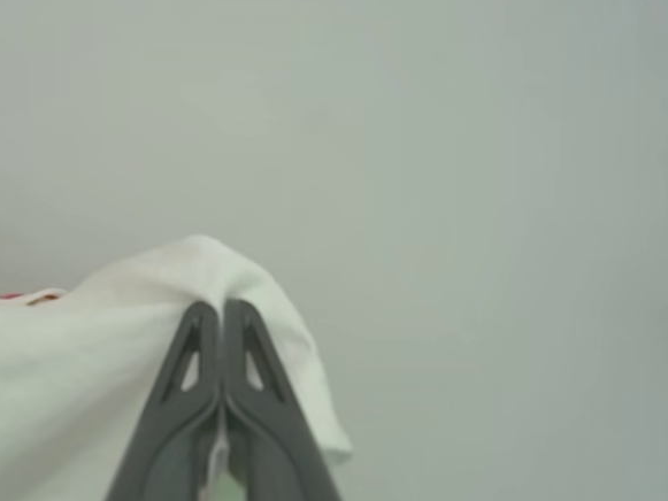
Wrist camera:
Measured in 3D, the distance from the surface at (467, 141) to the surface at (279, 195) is 10.7 centimeters.
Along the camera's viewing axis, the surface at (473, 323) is 36.7 centimeters out.
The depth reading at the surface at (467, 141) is 33.3 centimeters.
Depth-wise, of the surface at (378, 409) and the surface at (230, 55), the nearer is the surface at (230, 55).
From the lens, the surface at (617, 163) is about 34.6 centimeters away.
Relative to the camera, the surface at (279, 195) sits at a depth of 33.3 centimeters.
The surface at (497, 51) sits 32.0 centimeters from the camera.
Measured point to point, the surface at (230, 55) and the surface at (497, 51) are 14.0 centimeters apart.
